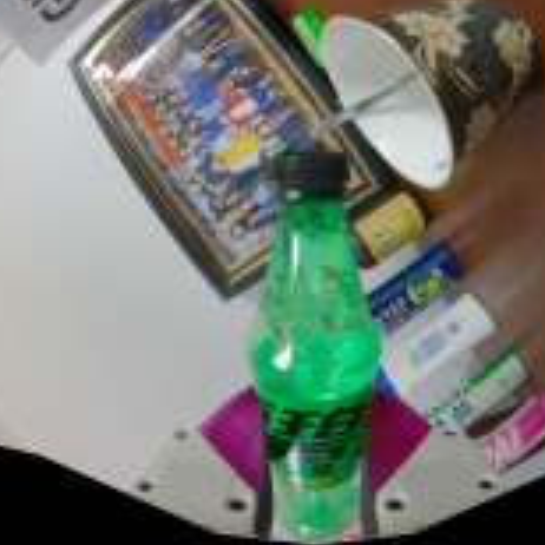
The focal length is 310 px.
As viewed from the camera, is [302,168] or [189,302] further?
[189,302]

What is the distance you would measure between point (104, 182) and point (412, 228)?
0.575 m

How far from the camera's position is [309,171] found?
87 mm

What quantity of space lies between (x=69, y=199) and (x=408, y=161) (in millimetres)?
674

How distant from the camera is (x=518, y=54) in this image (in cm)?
7.5

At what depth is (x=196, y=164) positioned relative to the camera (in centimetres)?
48.7

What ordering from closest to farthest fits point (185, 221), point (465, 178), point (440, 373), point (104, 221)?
1. point (465, 178)
2. point (185, 221)
3. point (104, 221)
4. point (440, 373)

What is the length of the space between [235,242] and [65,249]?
42.1cm

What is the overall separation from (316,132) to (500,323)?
1.267 ft

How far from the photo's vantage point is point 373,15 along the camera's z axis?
0.272ft

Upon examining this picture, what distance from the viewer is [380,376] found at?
441 millimetres

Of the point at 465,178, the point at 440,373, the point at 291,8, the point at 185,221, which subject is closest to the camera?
the point at 465,178

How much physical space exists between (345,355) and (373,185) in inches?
16.02

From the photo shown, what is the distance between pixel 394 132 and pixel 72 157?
2.145 ft

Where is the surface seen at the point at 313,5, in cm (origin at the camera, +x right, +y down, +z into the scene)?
(3.3, -30.6, 25.1)

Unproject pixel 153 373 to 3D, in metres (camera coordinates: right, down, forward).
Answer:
(-0.289, 0.239, 0.675)

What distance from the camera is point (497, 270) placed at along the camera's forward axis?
28.7 centimetres

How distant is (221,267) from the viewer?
0.539 m

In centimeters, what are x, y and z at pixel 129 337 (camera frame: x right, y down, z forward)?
(-33.5, 15.0, 64.9)

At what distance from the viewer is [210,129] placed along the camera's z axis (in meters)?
0.457

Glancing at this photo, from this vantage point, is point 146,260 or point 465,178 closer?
point 465,178

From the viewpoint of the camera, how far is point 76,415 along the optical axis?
747 millimetres

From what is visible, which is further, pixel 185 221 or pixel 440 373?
pixel 440 373
